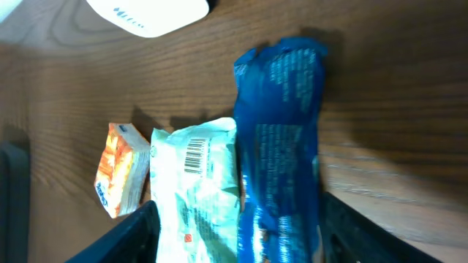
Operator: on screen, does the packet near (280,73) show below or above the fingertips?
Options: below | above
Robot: above
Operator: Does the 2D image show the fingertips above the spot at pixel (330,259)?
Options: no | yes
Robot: yes
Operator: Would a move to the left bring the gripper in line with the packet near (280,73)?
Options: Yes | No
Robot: No
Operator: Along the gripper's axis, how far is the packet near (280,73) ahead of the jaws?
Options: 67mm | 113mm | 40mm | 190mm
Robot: 40mm
